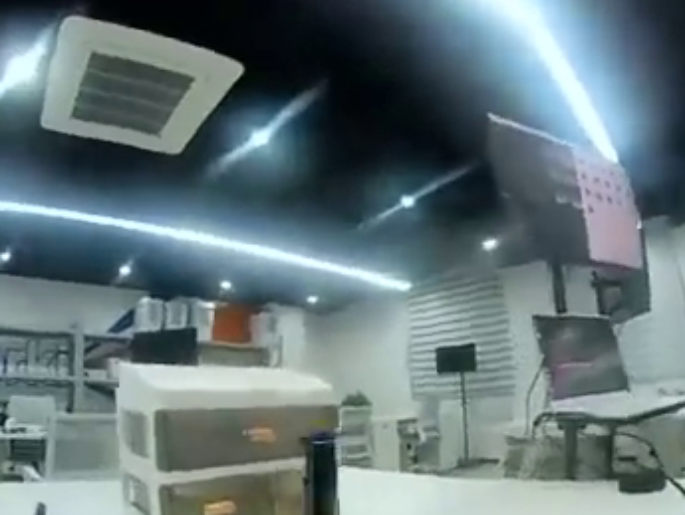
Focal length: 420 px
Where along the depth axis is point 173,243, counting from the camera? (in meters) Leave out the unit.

4.43

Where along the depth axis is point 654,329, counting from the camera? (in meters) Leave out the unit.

3.76

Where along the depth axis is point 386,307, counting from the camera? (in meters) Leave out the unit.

6.00

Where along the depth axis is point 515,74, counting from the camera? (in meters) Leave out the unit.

2.41

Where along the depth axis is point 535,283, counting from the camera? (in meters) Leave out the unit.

4.98

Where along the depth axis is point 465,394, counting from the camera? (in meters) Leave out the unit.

4.99

